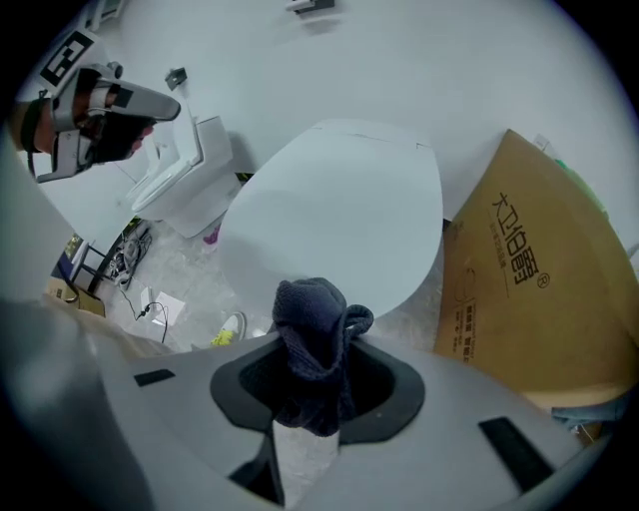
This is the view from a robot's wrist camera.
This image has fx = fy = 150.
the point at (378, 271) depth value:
0.163 m
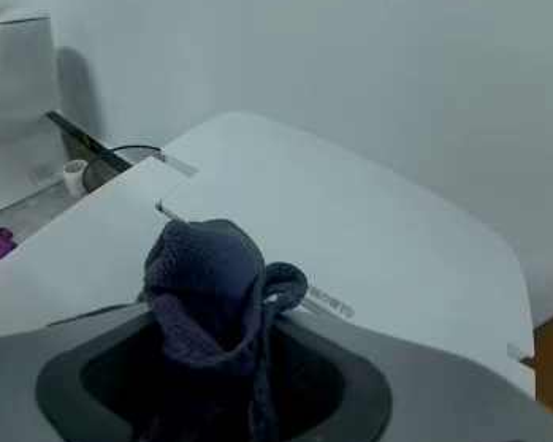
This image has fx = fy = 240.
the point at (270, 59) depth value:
0.355 m
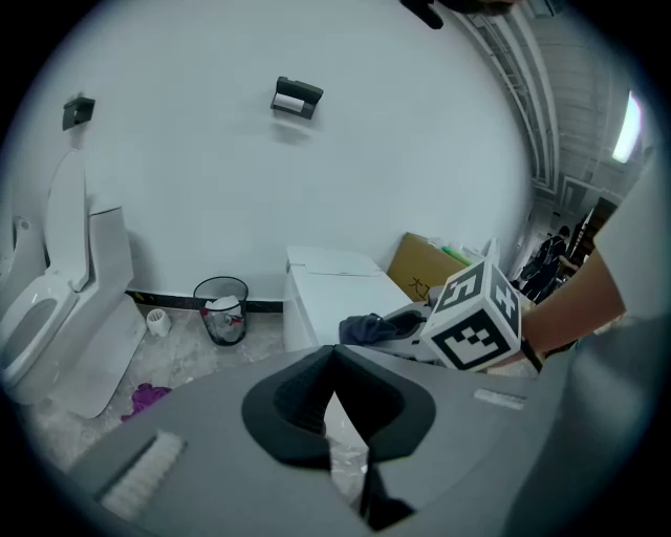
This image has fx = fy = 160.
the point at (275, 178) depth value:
0.577 m
